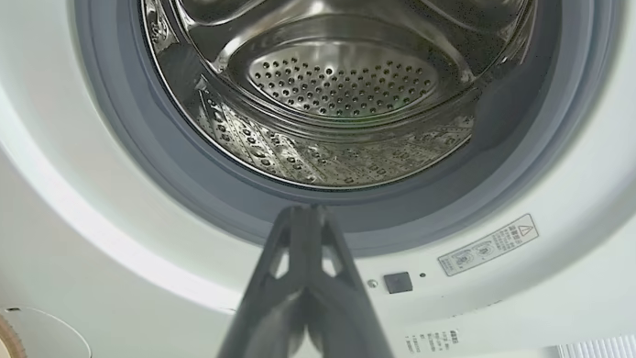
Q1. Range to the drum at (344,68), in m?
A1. 0.697

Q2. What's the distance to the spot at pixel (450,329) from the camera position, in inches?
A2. 15.9

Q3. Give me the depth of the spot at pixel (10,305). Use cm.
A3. 44.7

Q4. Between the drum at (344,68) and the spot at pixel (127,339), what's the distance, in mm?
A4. 474

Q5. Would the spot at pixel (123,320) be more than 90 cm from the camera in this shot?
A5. nope

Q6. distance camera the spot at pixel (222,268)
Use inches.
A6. 16.3

